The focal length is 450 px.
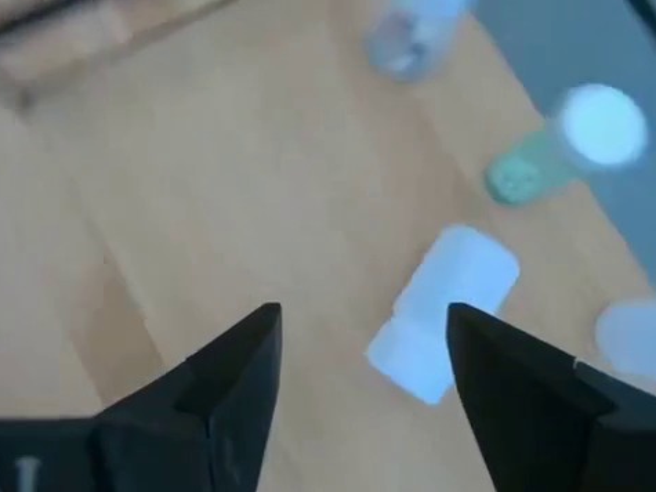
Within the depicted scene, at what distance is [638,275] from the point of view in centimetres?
19.9

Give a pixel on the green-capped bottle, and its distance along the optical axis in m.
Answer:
[521,174], 0.180 m

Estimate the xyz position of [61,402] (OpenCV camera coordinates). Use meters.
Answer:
(-0.184, 0.108, 0.304)

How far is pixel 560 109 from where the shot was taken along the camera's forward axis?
14.5 centimetres

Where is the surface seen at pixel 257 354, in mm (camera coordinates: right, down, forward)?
(-12, 19, 79)

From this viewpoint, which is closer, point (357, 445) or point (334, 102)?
point (357, 445)

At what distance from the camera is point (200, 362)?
72mm

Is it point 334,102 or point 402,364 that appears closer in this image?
point 402,364

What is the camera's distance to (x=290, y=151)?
0.634 ft

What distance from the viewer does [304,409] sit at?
17.8 cm

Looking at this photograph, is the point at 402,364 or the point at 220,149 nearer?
the point at 402,364

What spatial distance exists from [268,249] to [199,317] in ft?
0.13

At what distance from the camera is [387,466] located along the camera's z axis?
0.584 feet

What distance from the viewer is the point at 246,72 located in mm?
197

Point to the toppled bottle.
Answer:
(444,315)

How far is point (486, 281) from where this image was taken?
0.540 ft

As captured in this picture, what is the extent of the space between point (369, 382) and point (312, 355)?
25mm

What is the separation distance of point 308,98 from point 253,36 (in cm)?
3.8

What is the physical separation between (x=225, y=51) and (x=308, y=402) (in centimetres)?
15.4
